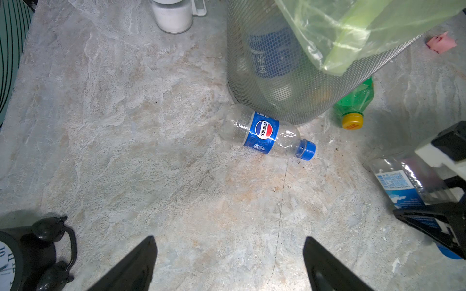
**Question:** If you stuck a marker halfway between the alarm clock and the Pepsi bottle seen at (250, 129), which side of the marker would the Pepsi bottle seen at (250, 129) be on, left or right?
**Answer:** Right

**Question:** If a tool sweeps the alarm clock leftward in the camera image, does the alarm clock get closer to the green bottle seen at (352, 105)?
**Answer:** No

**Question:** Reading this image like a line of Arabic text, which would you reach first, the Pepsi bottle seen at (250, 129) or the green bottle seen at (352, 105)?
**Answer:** The green bottle

